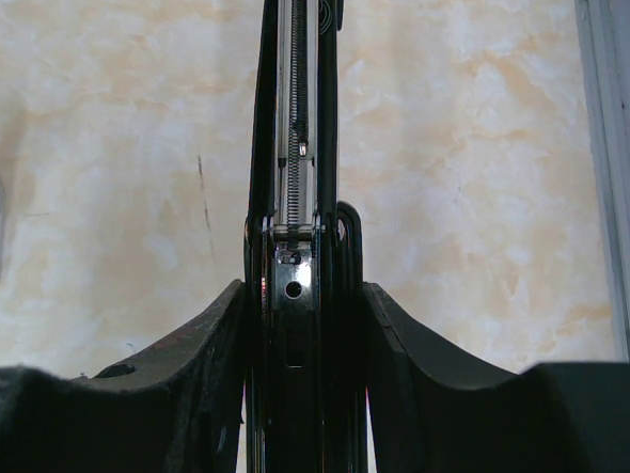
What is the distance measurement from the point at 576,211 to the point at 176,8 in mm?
305

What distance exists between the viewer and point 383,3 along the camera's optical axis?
0.962ft

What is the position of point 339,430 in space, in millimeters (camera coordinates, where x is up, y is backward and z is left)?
(-54, -116, -7)

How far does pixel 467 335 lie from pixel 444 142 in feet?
0.423

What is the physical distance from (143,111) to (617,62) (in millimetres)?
374

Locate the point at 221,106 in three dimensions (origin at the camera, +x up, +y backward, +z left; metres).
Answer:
(0.083, -0.266, 0.059)

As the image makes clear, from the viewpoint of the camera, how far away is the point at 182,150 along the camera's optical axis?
259mm

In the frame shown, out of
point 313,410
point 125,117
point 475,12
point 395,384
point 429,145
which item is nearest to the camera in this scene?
point 395,384

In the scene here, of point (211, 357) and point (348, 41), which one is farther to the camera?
point (348, 41)

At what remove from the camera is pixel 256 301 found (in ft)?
0.405

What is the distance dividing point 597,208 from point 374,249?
0.168 m

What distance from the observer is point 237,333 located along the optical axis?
9.6 cm

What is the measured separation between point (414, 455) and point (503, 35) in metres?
0.324

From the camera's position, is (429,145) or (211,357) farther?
(429,145)

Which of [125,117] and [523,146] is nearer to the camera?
[125,117]

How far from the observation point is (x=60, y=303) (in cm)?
23.7

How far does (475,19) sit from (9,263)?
0.345 meters

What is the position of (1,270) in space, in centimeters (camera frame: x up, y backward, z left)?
(-1.9, -23.5, 17.6)

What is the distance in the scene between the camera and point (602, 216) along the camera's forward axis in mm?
296

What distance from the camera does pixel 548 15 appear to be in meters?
0.310

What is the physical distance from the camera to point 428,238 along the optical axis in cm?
27.1

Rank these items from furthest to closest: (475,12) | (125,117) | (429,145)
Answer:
(475,12)
(429,145)
(125,117)

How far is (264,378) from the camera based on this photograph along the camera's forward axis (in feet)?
0.369
